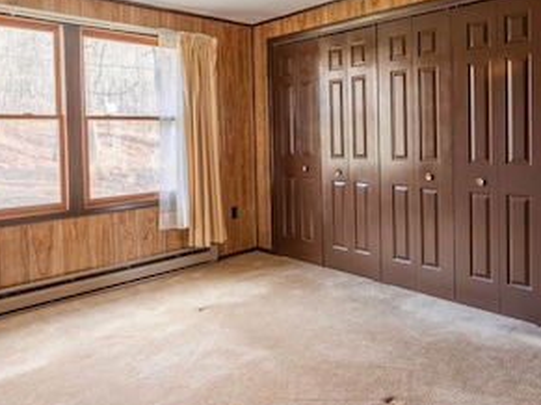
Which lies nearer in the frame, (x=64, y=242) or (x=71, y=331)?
(x=71, y=331)

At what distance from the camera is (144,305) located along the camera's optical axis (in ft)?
12.3

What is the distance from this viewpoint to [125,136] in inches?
168

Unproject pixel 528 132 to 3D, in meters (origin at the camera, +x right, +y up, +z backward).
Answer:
(1.66, 0.45, -2.96)

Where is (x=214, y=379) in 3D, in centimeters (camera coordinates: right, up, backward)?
(-27, -88, -262)

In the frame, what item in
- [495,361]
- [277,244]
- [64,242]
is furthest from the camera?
[277,244]

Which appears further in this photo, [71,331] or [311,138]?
[311,138]

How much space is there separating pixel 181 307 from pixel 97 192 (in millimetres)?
1245

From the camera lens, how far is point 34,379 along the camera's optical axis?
8.89 feet

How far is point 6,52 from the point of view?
358cm

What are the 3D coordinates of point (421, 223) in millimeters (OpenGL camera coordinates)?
(1171, -146, -3702)

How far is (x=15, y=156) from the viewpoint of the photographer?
12.2 feet

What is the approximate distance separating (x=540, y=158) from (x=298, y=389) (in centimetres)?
200

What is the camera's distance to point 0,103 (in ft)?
11.7

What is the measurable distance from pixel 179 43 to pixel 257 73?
965 mm

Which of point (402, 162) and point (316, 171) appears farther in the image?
point (316, 171)

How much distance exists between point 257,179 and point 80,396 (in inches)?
118

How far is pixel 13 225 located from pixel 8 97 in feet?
3.06

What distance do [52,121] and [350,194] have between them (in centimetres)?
247

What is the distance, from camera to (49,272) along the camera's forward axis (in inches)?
154

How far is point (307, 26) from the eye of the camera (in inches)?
170

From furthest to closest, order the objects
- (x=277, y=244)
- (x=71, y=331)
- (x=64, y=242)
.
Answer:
(x=277, y=244), (x=64, y=242), (x=71, y=331)

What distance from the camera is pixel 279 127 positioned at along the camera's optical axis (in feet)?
15.8
